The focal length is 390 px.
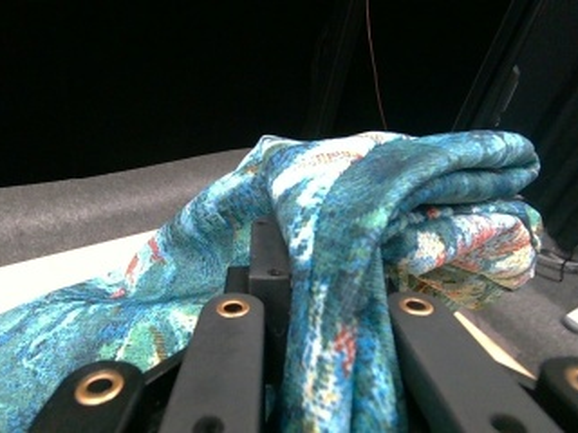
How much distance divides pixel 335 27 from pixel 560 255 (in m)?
1.41

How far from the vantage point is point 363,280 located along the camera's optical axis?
0.243 ft

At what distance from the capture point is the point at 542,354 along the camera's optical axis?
1.32 meters

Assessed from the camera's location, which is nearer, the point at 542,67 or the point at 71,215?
the point at 71,215

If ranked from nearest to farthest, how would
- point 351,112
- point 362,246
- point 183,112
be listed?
point 362,246, point 183,112, point 351,112

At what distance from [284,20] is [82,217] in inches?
37.64

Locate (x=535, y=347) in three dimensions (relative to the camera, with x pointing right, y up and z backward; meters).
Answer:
(0.811, -0.433, -1.340)

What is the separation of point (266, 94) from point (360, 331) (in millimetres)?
1553

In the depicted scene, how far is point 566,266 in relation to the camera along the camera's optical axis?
1.73 meters

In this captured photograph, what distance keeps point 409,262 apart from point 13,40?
4.190 feet

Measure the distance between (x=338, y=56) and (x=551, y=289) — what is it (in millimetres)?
1227

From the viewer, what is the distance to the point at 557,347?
1357 mm

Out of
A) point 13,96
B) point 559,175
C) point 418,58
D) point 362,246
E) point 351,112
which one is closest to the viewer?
point 362,246

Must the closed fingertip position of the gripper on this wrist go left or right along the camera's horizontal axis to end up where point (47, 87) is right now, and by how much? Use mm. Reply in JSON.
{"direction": "left", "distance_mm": 720}

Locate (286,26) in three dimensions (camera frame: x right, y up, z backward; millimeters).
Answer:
(-12, 663, -1362)

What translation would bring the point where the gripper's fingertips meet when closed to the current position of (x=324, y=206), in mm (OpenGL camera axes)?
(6, 9, 25)

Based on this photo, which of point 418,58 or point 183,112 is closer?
point 418,58

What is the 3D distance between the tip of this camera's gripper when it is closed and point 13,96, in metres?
1.31

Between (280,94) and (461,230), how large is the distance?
5.093 ft

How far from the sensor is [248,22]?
1291mm

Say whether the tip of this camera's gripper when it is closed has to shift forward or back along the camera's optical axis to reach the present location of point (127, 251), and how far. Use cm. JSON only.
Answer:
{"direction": "forward", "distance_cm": 28.3}

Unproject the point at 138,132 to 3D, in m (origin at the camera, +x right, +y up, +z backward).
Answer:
(-0.545, 0.303, -1.383)

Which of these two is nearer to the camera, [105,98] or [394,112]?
[105,98]

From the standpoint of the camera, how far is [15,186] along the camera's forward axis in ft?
4.26

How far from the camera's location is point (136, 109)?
51.79 inches

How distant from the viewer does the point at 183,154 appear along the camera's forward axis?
1.56 metres

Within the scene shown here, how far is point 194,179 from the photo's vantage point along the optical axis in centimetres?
155.0
